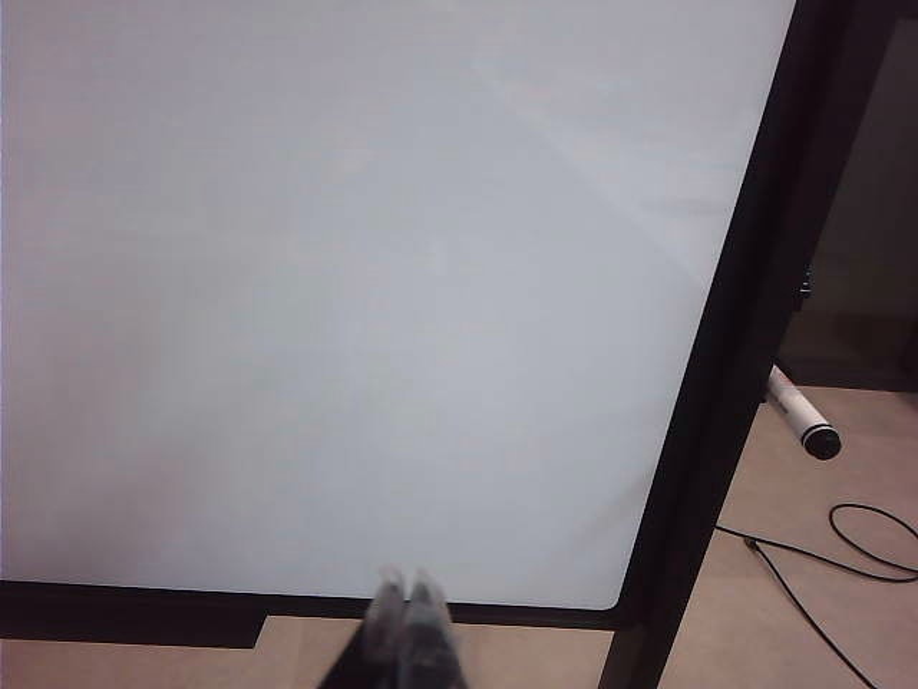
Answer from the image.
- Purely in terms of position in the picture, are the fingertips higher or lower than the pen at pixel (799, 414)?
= lower
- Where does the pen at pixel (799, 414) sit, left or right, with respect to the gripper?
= right
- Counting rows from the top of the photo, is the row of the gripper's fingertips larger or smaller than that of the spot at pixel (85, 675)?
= smaller
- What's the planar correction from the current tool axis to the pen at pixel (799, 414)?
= right: 6.3 inches, then down: 4.2 inches
